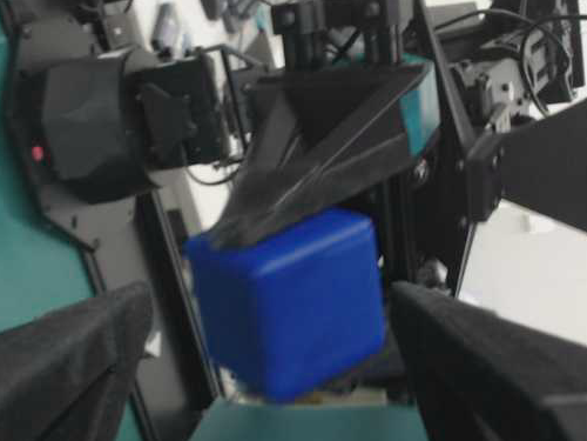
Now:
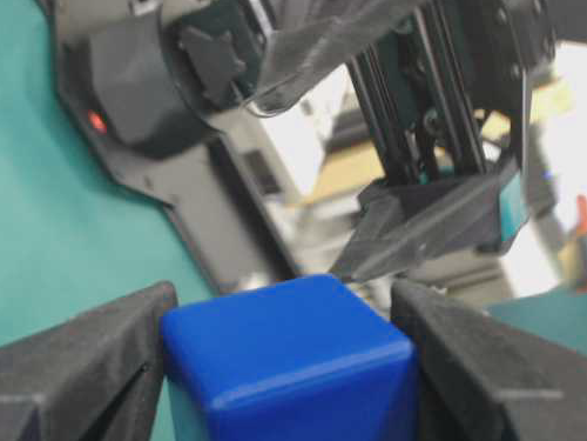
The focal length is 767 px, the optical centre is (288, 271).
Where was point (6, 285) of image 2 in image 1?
out of view
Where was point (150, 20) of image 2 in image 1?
[113, 67]
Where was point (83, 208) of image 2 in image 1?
[4, 235]
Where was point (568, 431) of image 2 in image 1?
on the gripper
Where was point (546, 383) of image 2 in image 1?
on the gripper
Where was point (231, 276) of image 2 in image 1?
hidden
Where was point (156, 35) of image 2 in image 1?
[116, 83]
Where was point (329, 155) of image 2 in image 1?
hidden
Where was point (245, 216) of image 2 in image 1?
[159, 274]
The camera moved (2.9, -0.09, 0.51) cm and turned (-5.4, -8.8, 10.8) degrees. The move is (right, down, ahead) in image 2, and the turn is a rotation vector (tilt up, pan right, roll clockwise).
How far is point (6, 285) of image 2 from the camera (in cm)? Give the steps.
In image 1: out of view, so can't triangulate
Depth by eye ≈ 51.8 cm
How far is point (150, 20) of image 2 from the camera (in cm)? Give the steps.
In image 1: (113, 67)
Lens distortion: small
Corrected for the turn = (113, 67) rotated by (5.4, 8.8, -10.8) degrees = (188, 20)
Disparity in x = 188 - 150 = 38 px
Pixels from centre = 188 - 288 = -100 px
Depth = (focal length * move right - pixels from centre * move ahead) / disparity = (767 * 2.9 - (-100) * 0.51) / 38 = (2224.3 - (-51)) / 38 = 2275.3 / 38 = 59.9 cm
